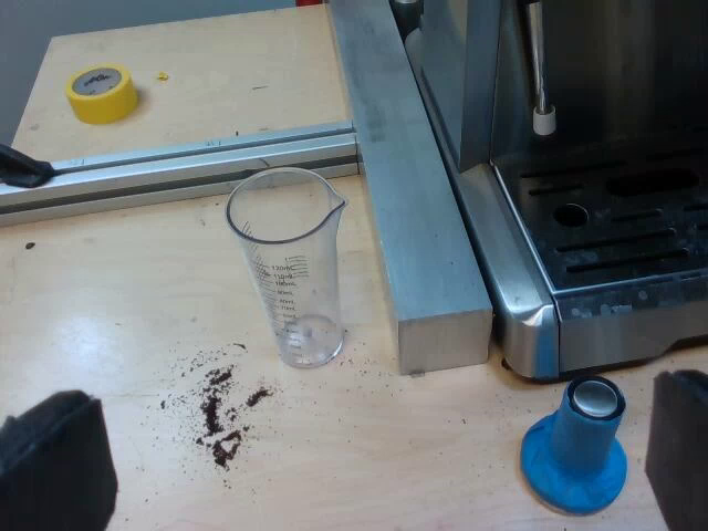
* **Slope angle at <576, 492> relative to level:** 43 degrees
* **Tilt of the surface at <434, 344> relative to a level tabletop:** 90 degrees
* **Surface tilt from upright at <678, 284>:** 74 degrees
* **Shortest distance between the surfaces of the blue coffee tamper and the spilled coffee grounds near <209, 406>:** 0.159 meters
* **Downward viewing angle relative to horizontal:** 47 degrees
